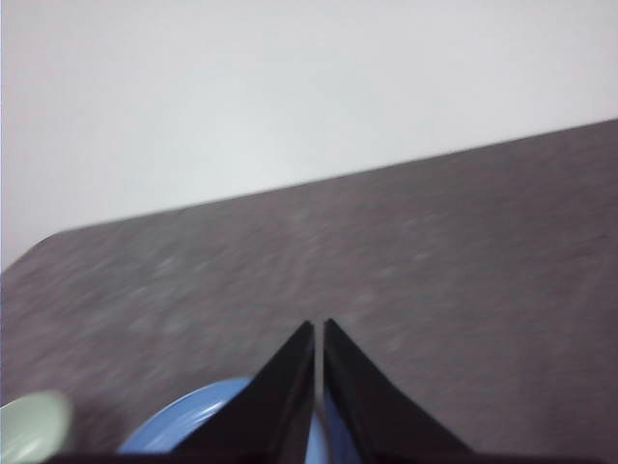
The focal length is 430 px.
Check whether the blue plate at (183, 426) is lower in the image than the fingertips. yes
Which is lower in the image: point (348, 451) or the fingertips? point (348, 451)
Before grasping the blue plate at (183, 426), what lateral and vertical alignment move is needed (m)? left 0.123 m and down 0.243 m
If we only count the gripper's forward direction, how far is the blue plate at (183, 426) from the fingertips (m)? 0.207 m
